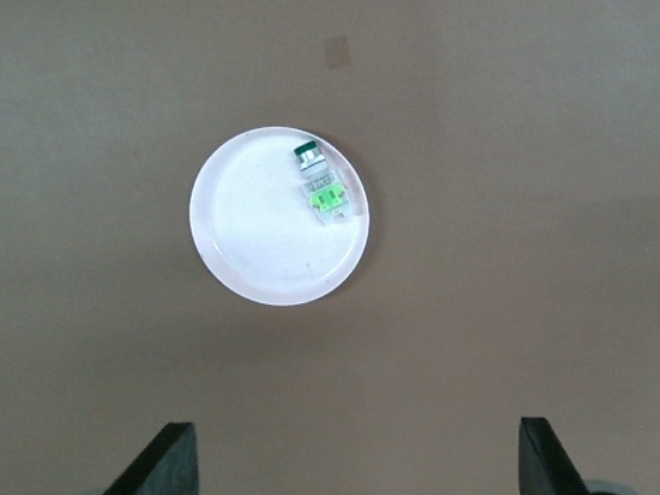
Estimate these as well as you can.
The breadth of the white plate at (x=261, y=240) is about 0.186 m.
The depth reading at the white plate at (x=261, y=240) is 0.578 m.
